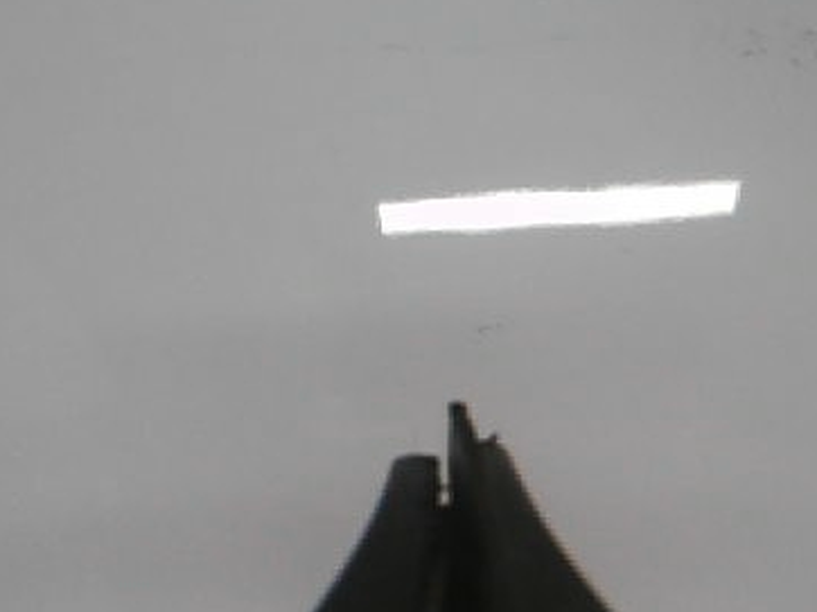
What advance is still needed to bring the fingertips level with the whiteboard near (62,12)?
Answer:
29.3 centimetres
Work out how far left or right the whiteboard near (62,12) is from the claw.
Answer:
left: 13.6 centimetres
